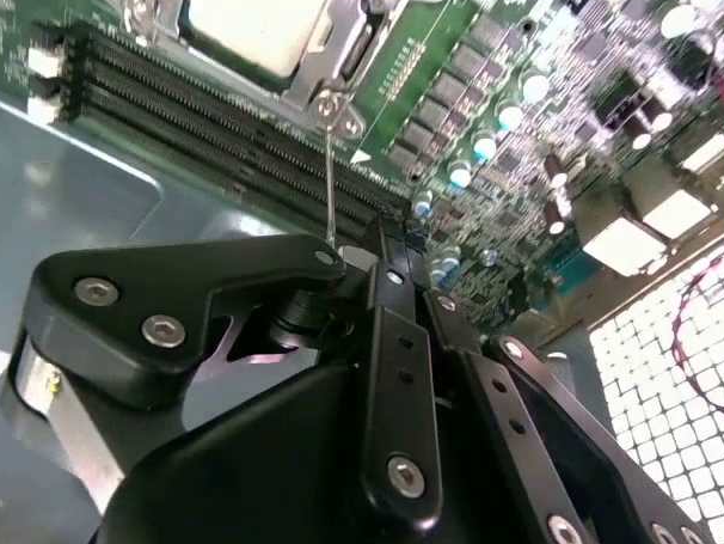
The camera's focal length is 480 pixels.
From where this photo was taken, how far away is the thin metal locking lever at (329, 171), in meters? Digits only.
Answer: 0.190
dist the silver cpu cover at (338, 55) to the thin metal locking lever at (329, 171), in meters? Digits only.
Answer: 0.045
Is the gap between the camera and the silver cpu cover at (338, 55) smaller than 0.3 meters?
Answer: Yep.
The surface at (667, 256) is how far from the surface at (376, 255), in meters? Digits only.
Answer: 0.106
